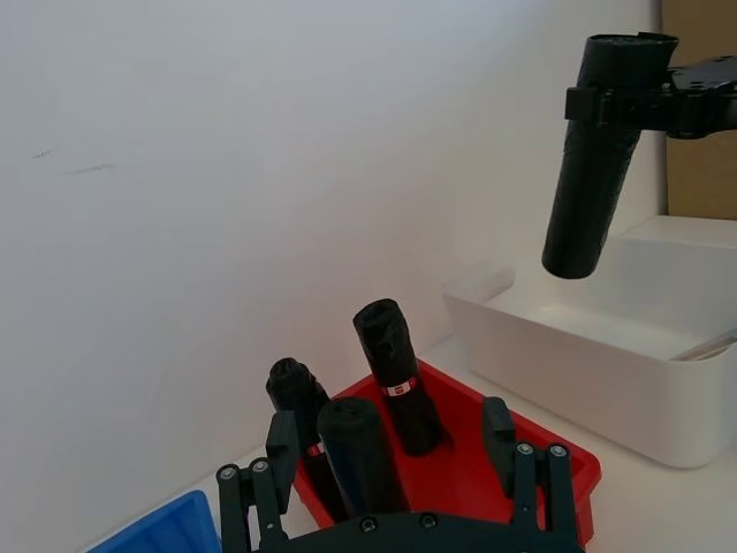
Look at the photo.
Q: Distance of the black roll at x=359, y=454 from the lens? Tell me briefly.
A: Looks like 27.1 cm.
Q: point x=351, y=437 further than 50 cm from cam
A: no
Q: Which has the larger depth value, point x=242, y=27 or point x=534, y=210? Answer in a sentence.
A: The farther one is point x=534, y=210.
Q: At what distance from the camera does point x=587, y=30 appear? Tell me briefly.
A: Depth: 68.7 cm.
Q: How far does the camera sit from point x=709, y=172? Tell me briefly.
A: Looks like 74.5 cm.
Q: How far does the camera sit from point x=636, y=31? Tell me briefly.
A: 74.0 cm, roughly.
